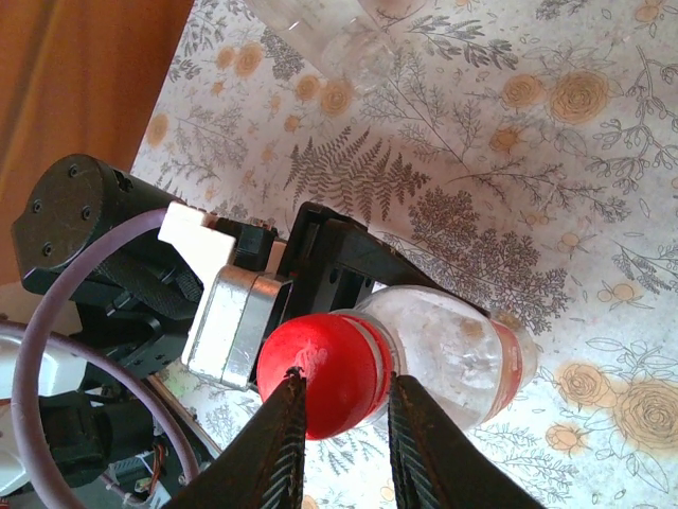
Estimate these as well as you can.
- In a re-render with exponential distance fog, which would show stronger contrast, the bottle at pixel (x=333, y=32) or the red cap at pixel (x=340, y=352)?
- the red cap
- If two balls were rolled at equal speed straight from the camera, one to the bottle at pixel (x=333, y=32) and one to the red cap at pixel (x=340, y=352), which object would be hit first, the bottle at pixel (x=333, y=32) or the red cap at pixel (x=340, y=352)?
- the red cap
